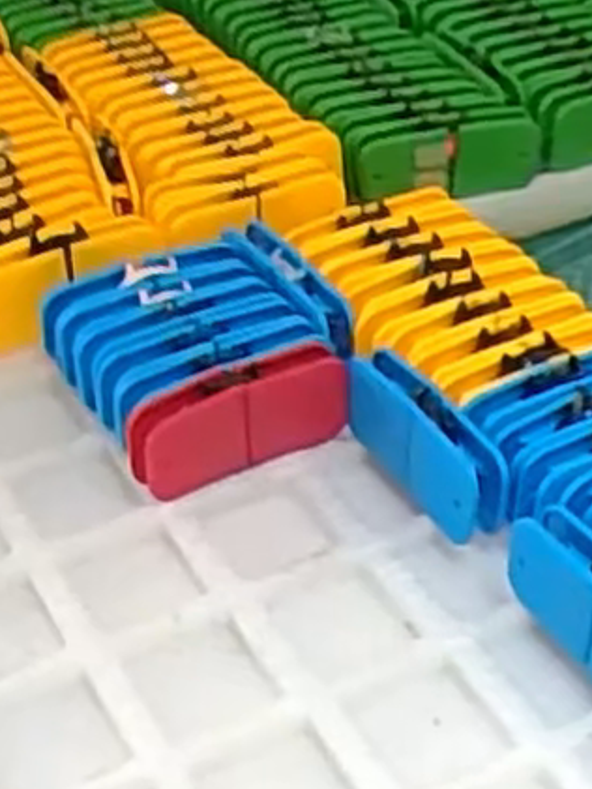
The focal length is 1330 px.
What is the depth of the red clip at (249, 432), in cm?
63.7
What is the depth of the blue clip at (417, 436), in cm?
62.9
